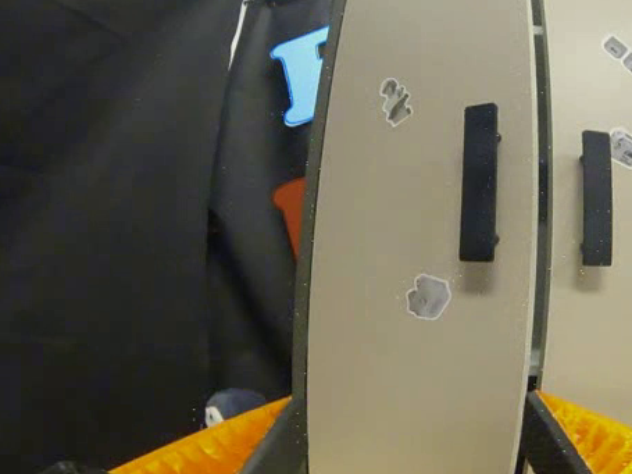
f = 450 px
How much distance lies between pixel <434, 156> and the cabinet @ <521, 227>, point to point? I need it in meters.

0.118

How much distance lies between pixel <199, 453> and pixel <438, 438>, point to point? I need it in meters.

0.315

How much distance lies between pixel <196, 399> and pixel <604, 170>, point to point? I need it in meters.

1.223

